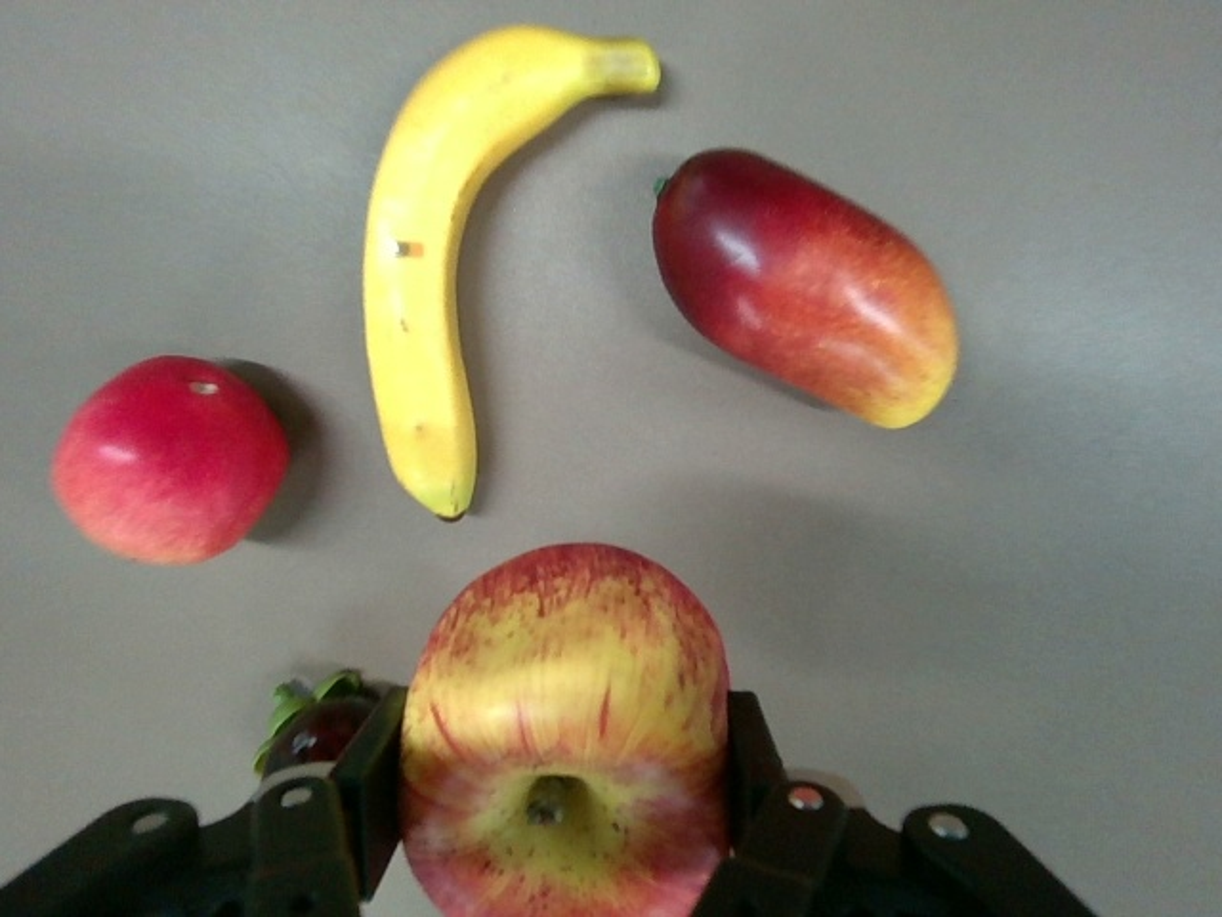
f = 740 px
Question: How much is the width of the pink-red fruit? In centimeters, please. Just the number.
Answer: 7.8

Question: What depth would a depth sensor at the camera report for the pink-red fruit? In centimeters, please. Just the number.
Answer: 25.9

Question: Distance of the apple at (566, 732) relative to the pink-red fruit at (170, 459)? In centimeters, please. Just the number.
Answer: 20.9

